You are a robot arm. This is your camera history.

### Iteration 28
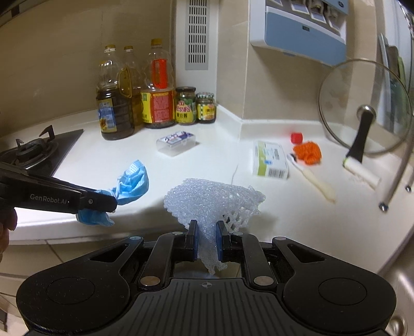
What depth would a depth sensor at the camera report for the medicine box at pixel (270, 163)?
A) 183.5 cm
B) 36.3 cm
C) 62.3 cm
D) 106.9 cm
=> B
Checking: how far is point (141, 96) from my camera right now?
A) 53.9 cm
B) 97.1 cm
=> A
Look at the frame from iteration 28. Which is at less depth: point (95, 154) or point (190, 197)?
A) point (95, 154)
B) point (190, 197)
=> B

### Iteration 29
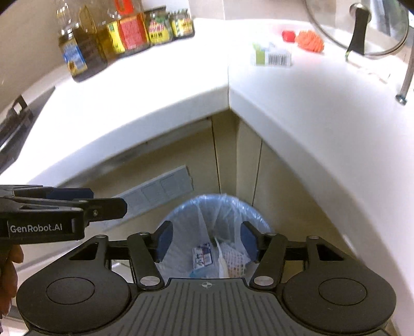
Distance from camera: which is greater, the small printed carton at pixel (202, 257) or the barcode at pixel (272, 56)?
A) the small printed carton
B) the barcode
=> A
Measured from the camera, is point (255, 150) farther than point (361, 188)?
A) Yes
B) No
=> A
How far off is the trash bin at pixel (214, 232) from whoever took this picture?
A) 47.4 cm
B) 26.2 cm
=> A
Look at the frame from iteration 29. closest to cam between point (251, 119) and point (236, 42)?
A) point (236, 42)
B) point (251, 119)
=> B
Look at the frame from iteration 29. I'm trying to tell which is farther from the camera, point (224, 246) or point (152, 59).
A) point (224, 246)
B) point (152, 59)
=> A
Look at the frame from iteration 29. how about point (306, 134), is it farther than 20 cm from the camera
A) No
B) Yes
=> A
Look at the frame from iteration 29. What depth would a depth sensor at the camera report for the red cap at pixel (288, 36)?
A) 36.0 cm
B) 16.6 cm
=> A
